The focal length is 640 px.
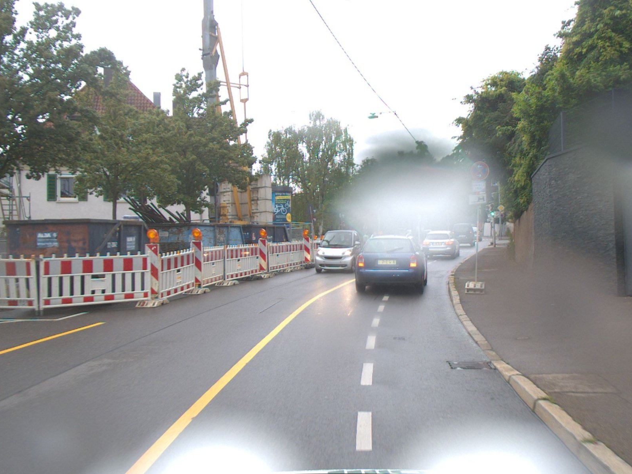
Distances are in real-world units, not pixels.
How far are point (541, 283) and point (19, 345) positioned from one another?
38.8 feet

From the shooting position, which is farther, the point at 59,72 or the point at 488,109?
the point at 488,109

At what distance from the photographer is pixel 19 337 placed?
32.0 ft

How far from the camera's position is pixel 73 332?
1010cm

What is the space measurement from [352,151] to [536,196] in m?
39.4

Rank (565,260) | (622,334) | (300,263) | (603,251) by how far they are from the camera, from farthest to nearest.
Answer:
1. (300,263)
2. (565,260)
3. (603,251)
4. (622,334)

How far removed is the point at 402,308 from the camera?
509 inches

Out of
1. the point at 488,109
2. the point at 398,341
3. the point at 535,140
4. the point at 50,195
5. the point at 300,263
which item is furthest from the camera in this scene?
the point at 50,195

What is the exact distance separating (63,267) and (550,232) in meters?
11.0

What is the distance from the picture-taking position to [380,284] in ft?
50.2

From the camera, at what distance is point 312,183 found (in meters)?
54.6

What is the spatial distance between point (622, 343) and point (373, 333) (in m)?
3.51

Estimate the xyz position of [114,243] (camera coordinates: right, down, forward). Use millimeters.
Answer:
(-4326, 131, 13956)

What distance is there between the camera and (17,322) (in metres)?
11.6

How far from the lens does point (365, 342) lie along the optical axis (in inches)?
352

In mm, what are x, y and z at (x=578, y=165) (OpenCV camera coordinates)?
(5897, -1530, 14093)

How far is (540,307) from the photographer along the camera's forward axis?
1126 centimetres

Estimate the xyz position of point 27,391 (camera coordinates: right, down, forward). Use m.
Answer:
(-2.76, 1.41, 6.26)

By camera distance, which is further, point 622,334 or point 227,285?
point 227,285

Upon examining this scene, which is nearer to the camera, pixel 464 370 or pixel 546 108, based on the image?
pixel 464 370

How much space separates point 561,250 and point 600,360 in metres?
8.35

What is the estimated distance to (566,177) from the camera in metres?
14.5

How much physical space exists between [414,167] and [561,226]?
6316 cm
